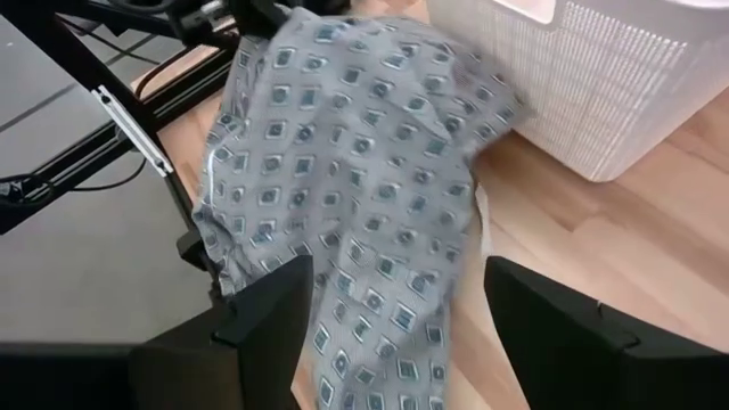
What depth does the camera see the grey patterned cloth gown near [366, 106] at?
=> 336 millimetres
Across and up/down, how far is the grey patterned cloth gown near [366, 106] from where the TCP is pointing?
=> 10 millimetres left, 23 millimetres up
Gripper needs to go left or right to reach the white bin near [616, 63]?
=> Right
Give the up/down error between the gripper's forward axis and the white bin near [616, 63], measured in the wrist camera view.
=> 60 millimetres up
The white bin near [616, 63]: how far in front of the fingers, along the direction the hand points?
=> 199 millimetres
